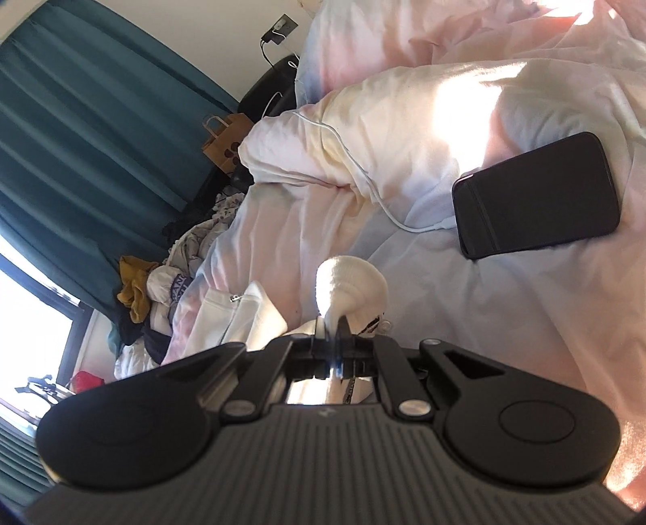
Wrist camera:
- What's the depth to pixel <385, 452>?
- 2 inches.
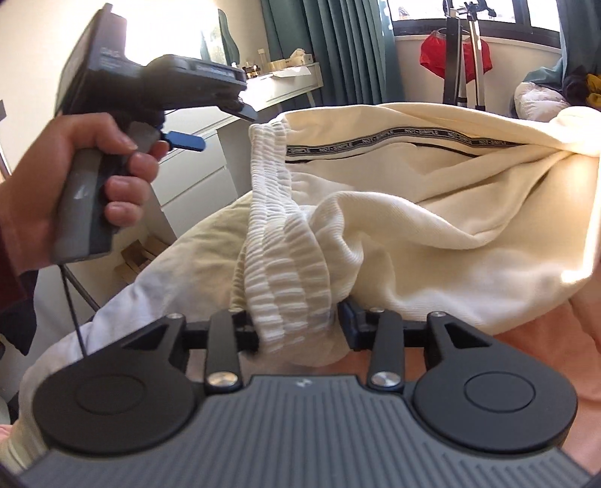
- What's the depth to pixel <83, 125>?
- 5 inches.
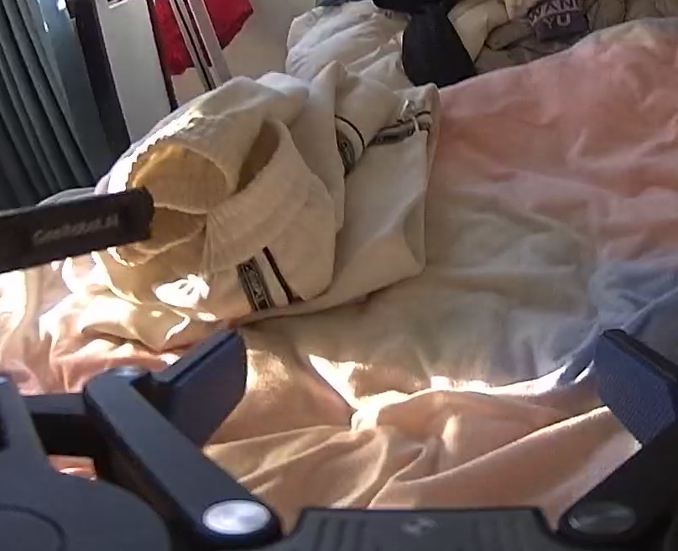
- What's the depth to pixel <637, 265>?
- 14 inches.
